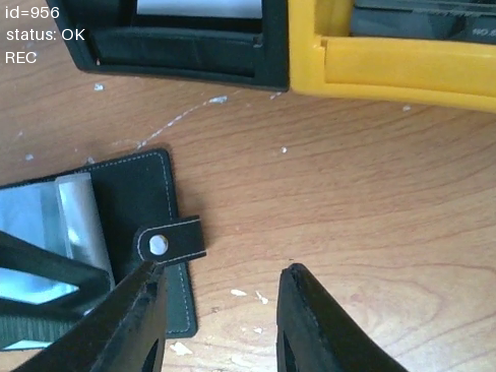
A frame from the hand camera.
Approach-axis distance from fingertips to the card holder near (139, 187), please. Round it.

12 centimeters.

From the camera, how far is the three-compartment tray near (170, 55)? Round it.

20 centimeters.

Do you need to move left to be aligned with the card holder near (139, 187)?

Yep.

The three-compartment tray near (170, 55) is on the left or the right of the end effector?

Left.

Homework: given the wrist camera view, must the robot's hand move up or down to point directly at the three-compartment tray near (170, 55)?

Up.

